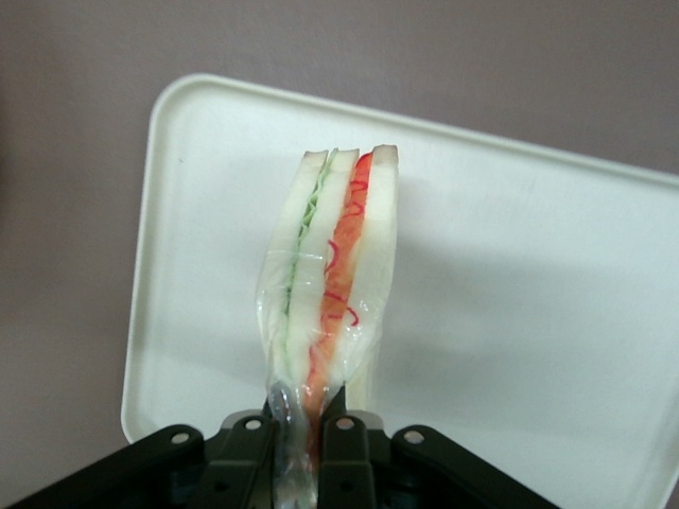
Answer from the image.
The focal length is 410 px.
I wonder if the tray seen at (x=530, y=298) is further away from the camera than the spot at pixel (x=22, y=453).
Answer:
No
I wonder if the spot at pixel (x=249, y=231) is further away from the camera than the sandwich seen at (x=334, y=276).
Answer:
Yes
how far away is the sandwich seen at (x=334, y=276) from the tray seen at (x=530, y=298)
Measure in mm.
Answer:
163 millimeters
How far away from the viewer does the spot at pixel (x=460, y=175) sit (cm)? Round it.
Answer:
25 centimeters
